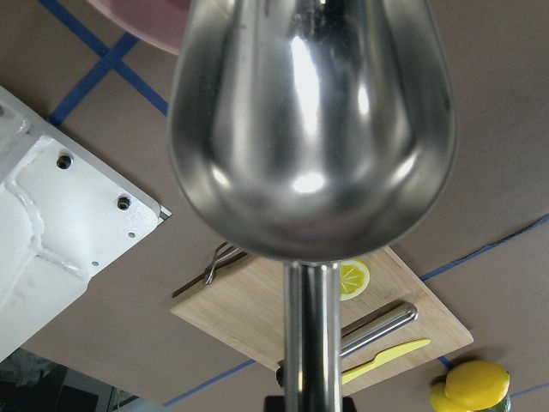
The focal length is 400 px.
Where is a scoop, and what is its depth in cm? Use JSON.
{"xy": [311, 128], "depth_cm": 9.4}
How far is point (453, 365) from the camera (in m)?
0.604
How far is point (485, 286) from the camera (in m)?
0.487
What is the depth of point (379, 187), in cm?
10.0
